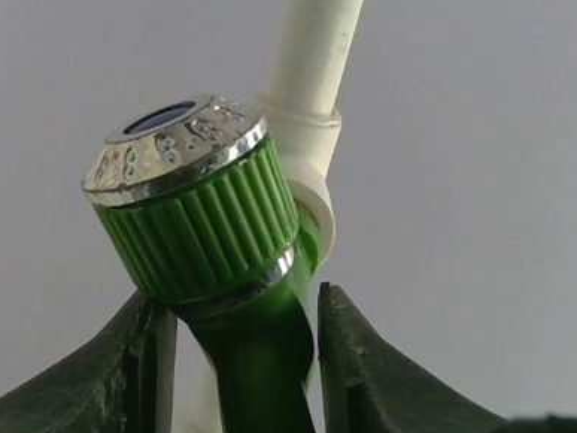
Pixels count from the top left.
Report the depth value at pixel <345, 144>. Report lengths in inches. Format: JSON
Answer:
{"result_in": 26.4}
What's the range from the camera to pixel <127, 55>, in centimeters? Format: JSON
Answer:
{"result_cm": 64.1}
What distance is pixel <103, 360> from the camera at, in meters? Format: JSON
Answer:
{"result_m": 0.096}
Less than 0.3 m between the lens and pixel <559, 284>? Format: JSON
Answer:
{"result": false}
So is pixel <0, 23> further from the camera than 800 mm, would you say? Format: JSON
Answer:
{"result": false}
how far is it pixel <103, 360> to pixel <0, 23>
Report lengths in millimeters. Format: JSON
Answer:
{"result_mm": 615}
